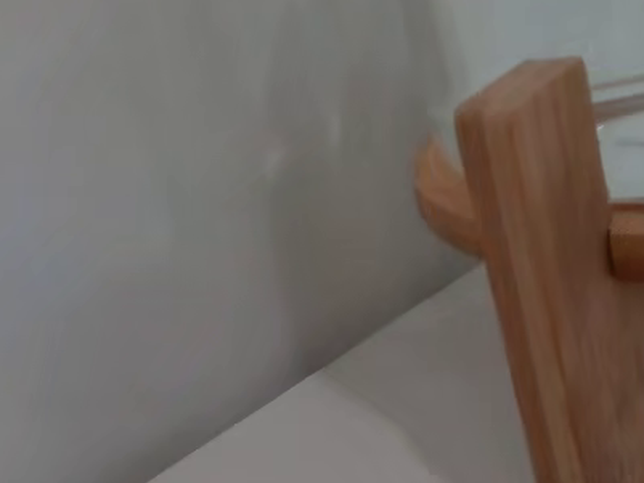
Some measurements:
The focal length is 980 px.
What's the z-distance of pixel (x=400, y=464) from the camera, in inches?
12.9in
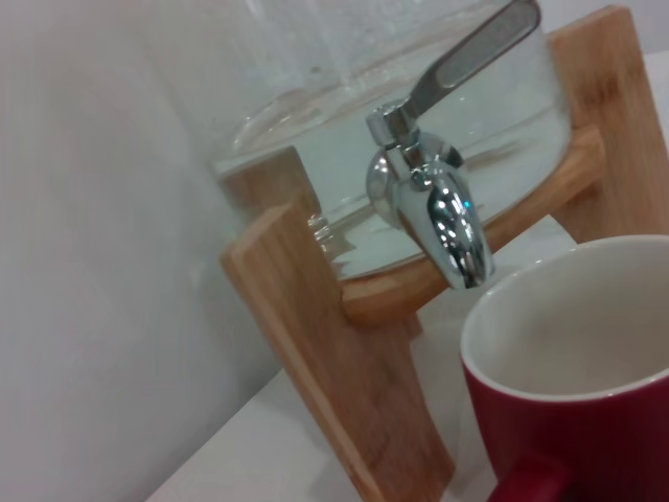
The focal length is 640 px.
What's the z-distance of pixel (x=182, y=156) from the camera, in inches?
15.3in
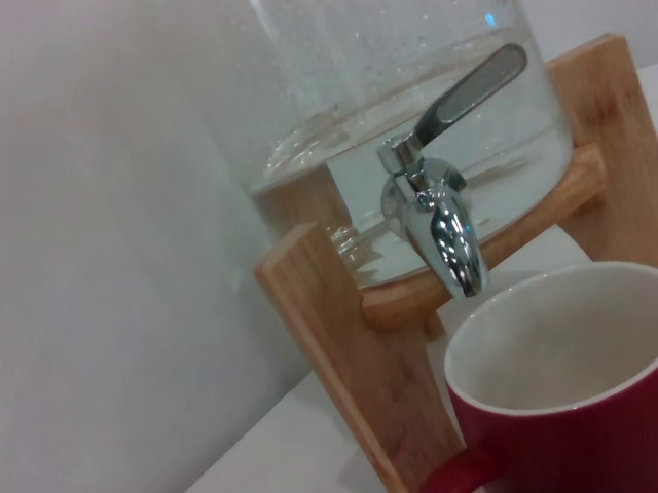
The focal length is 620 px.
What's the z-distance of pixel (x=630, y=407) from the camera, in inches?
6.6in
